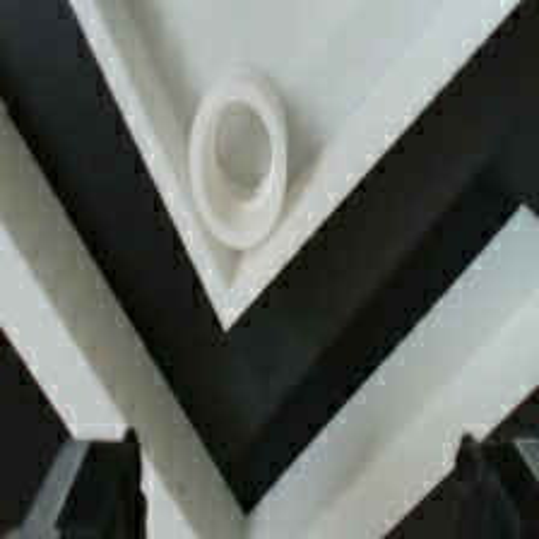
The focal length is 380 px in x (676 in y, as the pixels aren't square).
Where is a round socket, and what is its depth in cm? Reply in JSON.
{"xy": [241, 164], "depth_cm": 15.5}
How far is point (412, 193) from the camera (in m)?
0.155
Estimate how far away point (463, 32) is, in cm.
13.0
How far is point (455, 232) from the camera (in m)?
0.158
